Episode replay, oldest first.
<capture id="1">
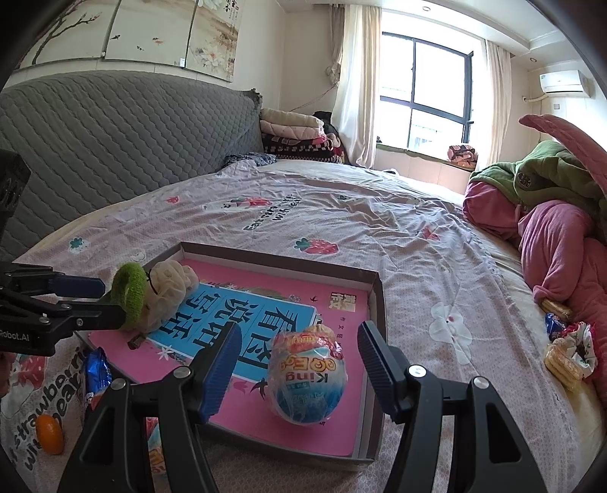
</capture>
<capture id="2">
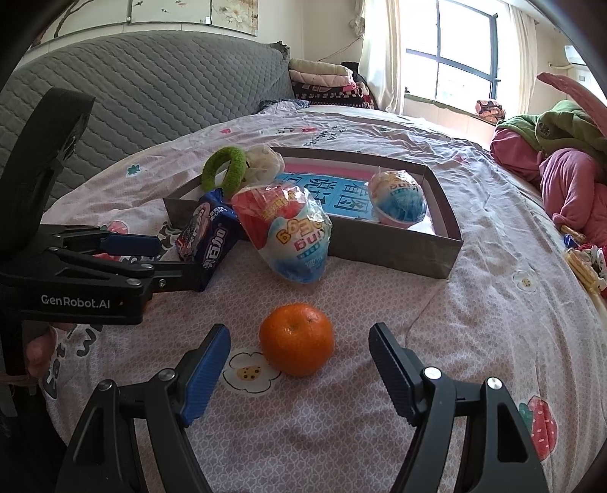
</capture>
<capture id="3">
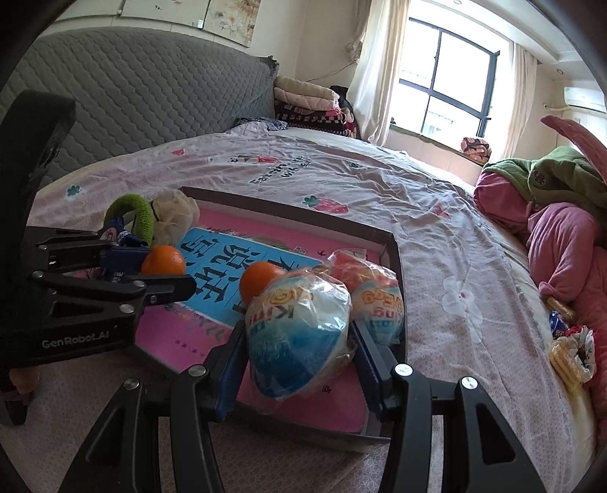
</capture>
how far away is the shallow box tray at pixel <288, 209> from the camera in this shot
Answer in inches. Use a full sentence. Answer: Measured from the camera, the shallow box tray at pixel <288, 209> is 11.1 inches away.
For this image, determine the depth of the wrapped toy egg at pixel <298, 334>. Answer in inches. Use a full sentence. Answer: The camera's distance to the wrapped toy egg at pixel <298, 334> comes out to 3.5 inches.
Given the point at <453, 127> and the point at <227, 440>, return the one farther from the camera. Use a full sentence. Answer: Of the two, the point at <453, 127> and the point at <227, 440>, the farther is the point at <453, 127>.
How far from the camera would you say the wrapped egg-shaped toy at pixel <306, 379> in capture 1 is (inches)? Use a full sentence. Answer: The camera's distance to the wrapped egg-shaped toy at pixel <306, 379> in capture 1 comes out to 5.0 inches.
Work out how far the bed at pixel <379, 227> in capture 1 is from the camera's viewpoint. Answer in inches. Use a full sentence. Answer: The z-distance from the camera to the bed at pixel <379, 227> in capture 1 is 20.1 inches.
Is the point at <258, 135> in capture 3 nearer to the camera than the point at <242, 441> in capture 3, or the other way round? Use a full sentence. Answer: Depth-wise, of the point at <242, 441> in capture 3 and the point at <258, 135> in capture 3, the nearer is the point at <242, 441> in capture 3.
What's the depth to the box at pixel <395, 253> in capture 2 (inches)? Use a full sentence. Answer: Relative to the camera, the box at pixel <395, 253> in capture 2 sits at a depth of 6.8 inches.
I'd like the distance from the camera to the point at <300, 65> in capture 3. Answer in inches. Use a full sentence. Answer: The camera sees the point at <300, 65> in capture 3 at a depth of 76.8 inches.
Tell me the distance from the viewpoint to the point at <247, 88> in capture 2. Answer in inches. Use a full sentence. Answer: The depth of the point at <247, 88> in capture 2 is 40.5 inches.
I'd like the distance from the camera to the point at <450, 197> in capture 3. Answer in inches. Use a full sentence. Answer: Along the camera's viewing axis, the point at <450, 197> in capture 3 is 21.4 inches out.
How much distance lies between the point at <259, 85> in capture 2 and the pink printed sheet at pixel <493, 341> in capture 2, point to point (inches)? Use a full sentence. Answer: A string stretched from the point at <259, 85> in capture 2 to the pink printed sheet at pixel <493, 341> in capture 2 would measure 62.3 inches.
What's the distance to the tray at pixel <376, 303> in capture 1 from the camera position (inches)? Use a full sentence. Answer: The estimated depth of the tray at pixel <376, 303> in capture 1 from the camera is 10.0 inches.
